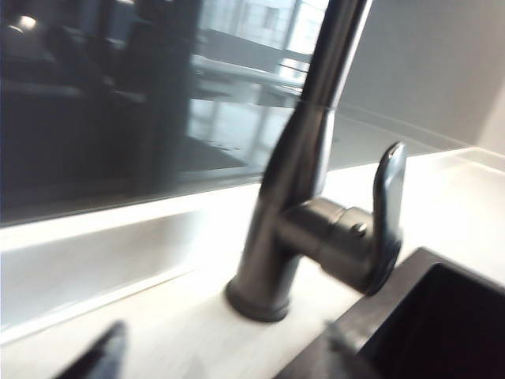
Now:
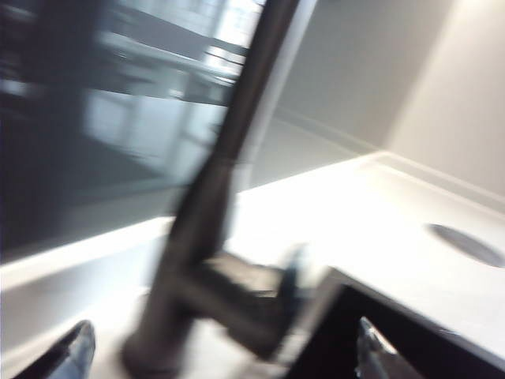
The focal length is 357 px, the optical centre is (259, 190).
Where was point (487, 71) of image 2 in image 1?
out of view
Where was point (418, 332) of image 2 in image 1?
out of view
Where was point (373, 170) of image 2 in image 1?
[464, 167]
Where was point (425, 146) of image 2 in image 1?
out of view
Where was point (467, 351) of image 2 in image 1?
out of view
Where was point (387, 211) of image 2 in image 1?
[481, 204]
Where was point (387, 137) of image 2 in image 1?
[479, 132]
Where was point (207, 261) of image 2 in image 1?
[303, 201]
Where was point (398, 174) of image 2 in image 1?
[493, 171]
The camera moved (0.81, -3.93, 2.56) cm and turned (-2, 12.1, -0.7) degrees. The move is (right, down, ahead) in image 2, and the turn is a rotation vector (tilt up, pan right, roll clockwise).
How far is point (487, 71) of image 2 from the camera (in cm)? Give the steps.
Same point in image 1: out of view, so can't triangulate
Depth by eye ~ 110.4 cm
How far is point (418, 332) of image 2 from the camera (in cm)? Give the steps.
Same point in image 1: out of view, so can't triangulate
Depth by eye ~ 37.1 cm
